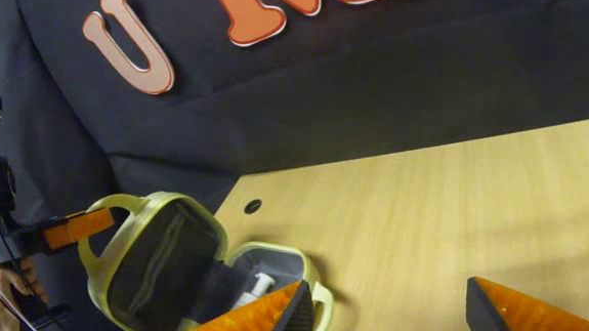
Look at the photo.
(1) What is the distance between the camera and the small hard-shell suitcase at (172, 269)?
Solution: 20.4 inches
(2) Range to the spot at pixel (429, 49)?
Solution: 17.6 inches
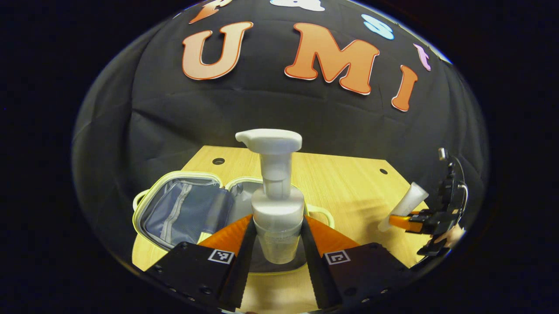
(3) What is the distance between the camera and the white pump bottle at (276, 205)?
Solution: 4.0 inches
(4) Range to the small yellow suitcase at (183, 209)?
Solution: 12.0 inches
